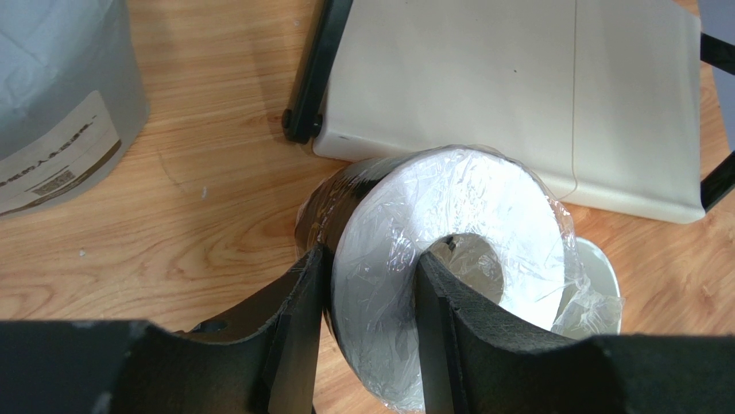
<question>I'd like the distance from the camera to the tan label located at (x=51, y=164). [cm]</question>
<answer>12.9 cm.</answer>
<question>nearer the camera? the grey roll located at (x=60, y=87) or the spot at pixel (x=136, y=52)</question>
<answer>The grey roll located at (x=60, y=87).</answer>
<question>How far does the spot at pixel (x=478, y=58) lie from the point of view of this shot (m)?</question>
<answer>0.282 m.</answer>
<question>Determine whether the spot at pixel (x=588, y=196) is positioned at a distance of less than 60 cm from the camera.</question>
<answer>Yes.</answer>
